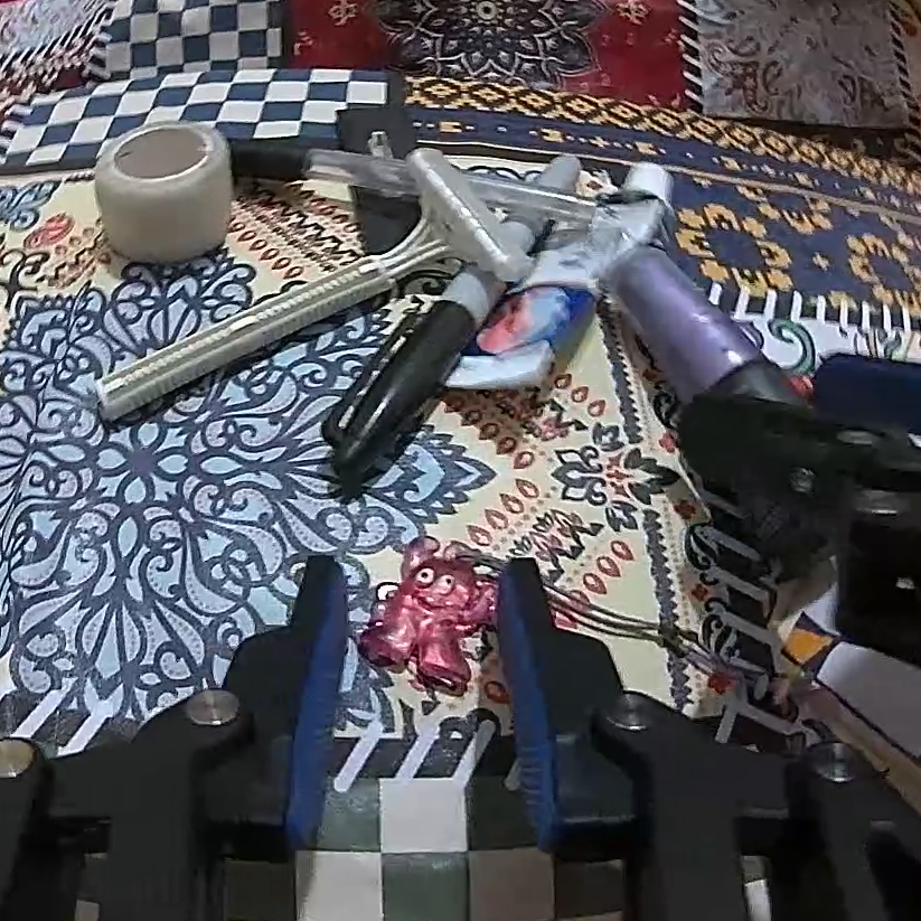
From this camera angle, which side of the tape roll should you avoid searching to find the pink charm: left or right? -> left
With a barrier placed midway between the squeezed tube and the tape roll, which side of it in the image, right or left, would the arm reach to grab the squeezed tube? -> right
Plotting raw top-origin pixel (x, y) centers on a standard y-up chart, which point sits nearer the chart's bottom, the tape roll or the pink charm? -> the tape roll
